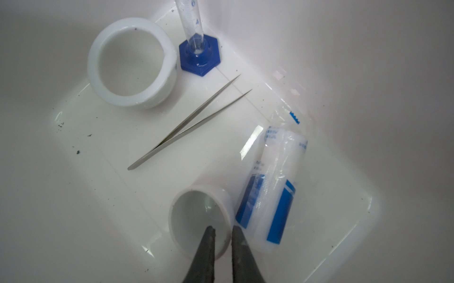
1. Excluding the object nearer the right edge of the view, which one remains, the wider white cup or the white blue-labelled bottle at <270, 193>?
the wider white cup
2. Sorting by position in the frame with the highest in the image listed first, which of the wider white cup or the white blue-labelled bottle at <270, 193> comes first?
the wider white cup
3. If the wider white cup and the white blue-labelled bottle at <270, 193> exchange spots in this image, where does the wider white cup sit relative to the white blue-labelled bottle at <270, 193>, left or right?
right
